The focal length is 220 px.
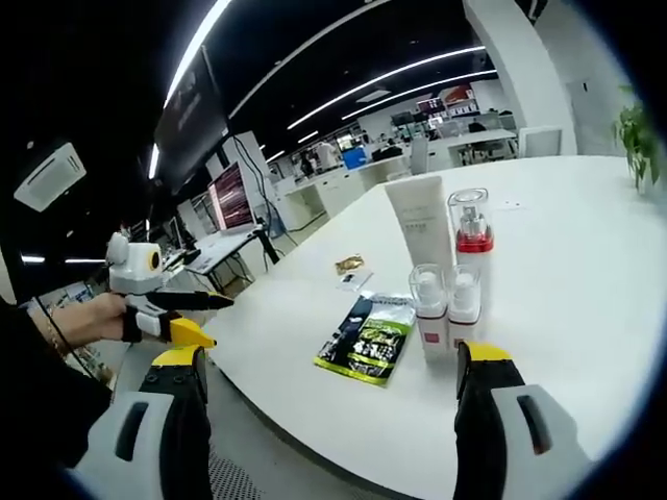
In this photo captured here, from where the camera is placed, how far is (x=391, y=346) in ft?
0.846

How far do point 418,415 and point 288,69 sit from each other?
13.410 ft

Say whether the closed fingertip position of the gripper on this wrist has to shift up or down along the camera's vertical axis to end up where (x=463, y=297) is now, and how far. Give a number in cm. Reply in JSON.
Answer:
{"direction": "up", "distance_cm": 1.9}

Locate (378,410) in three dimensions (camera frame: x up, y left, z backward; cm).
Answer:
(-17.1, -5.2, -18.6)

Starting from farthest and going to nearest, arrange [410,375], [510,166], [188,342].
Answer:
1. [510,166]
2. [410,375]
3. [188,342]

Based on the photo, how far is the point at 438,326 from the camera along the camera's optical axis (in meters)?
0.174

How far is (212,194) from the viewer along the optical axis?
0.862 metres

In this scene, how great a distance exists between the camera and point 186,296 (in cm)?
26.2

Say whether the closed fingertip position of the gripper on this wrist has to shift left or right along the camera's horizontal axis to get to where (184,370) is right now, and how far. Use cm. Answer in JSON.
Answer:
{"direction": "left", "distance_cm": 7.7}

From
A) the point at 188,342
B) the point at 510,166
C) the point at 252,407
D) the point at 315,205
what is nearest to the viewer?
the point at 188,342

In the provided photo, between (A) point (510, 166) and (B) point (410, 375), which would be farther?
(A) point (510, 166)

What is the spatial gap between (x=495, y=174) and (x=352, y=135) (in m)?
5.535

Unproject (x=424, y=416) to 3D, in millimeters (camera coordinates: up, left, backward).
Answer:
(-164, -93, -158)

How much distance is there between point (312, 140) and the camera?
17.414 ft

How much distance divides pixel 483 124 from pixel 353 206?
3347mm

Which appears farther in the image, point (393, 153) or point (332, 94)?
point (332, 94)

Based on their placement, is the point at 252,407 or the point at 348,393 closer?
the point at 348,393

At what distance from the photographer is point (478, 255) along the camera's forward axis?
0.164 m

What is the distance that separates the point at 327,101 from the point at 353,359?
561.8cm

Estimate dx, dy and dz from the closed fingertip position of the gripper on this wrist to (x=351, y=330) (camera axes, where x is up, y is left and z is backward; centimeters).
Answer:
(-6.4, -2.1, -18.6)

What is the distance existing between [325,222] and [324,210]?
1.924ft

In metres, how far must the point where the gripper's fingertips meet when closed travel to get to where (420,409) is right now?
0.139

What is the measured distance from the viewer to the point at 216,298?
0.290m

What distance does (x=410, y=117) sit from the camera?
4602mm

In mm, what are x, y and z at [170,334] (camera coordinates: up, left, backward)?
(-83, 157, -163)

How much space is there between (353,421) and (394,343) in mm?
115

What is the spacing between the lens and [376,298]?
1.186 ft
